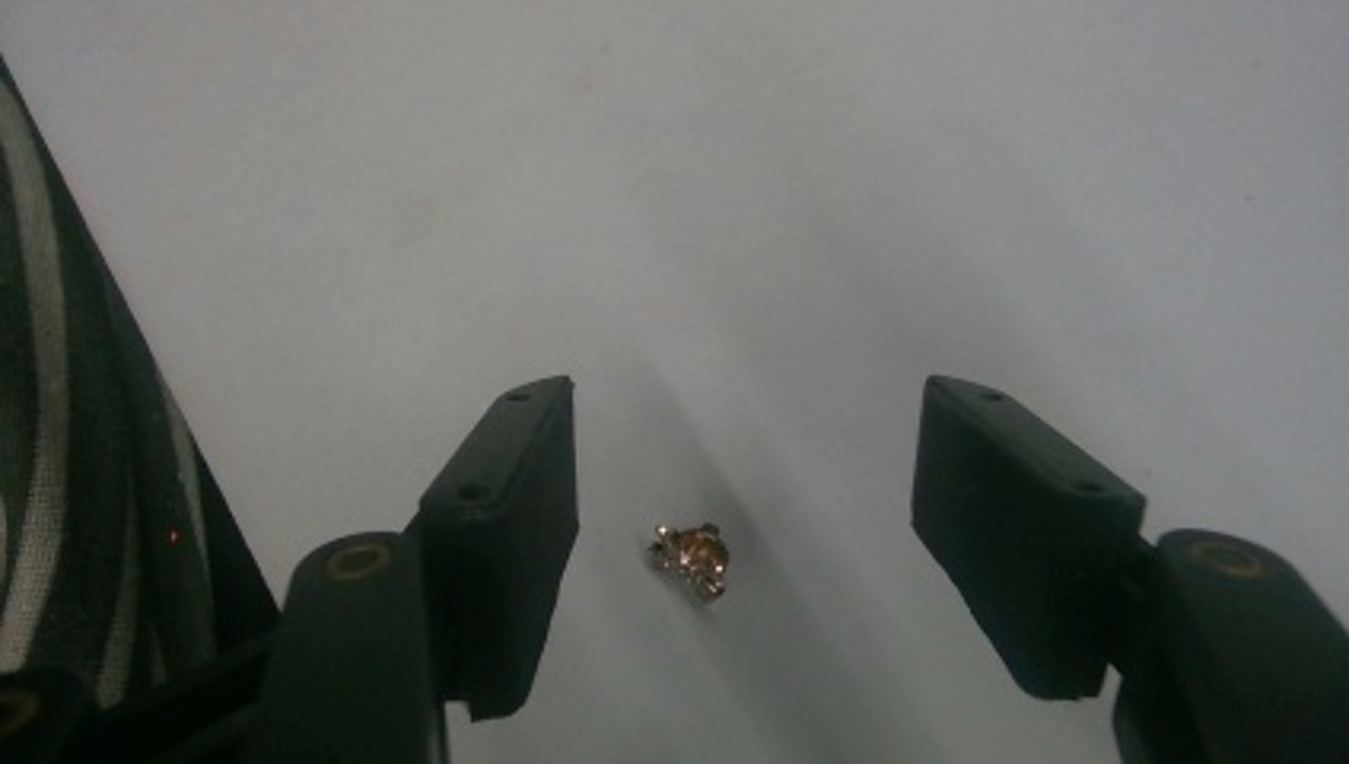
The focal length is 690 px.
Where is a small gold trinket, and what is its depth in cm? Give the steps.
Pixel: (691, 552)
Endpoints: (653, 561), (726, 561)
Size in the image = 726 - 653 = 73 px
Real size: about 1.4 cm
Distance = focal length * real size / size in the image = 690 * 1.4 / 73 = 13.2 cm
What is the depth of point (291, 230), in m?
0.149
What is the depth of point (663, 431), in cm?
14.0
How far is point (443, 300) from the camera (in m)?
0.146
